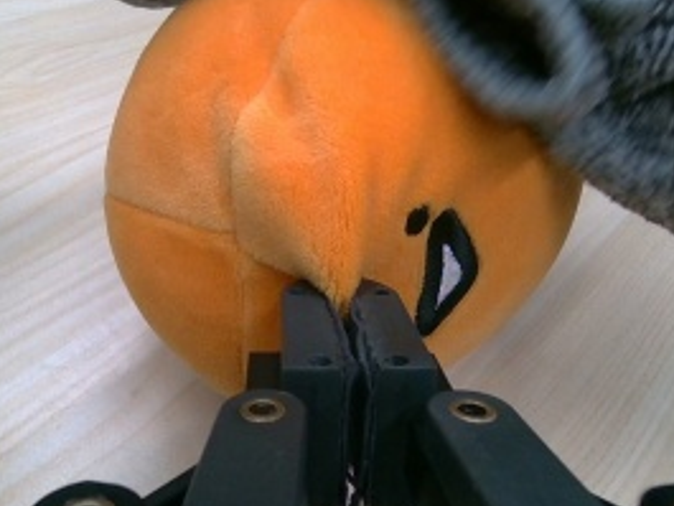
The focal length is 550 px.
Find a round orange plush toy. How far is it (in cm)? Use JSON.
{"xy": [311, 164], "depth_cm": 8.7}
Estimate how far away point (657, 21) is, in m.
0.108
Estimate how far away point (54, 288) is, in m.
0.189
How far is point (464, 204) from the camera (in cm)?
10.2
